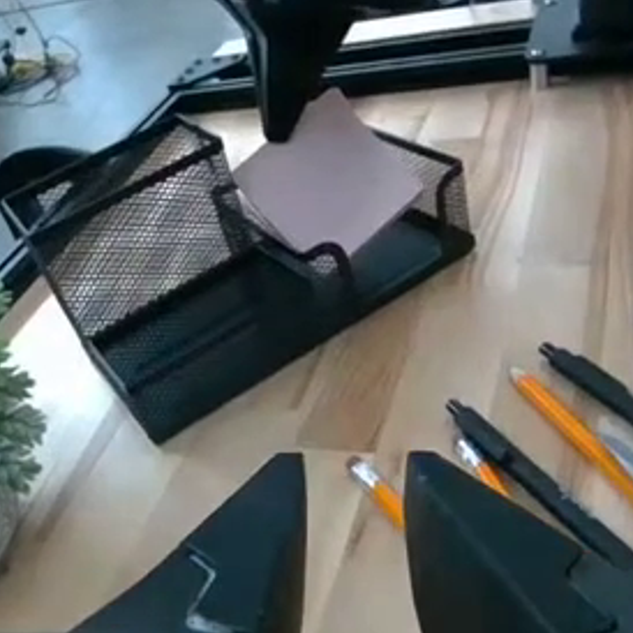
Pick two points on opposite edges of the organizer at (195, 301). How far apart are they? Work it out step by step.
Real size ~ 13.0 cm
Edge pixels: (191, 124), (325, 340)
Apparent size = sqrt((325 - 191)**2 + (340 - 124)**2) = 254 px
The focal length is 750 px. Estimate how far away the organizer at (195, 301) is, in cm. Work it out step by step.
Distance from the camera = focal length * real size / apparent size = 750 * 13.0 / 254 = 38.4 cm
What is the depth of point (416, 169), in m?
0.419
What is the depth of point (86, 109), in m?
3.415
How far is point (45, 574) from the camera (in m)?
0.318
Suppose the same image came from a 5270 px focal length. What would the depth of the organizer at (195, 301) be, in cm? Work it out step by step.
Distance from the camera = focal length * real size / apparent size = 5270 * 13.0 / 254 = 269.7 cm
